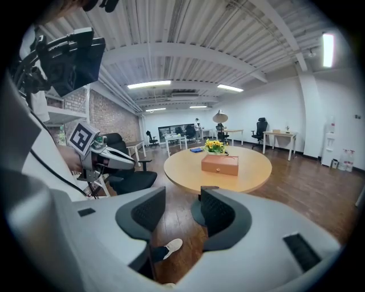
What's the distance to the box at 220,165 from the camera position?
It's about 49.2 cm away.
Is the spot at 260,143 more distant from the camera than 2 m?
yes
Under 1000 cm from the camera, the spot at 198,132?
yes
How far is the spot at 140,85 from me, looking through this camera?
That's 204.3 cm.
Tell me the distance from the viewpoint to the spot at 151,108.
Estimated at 508.4 cm.
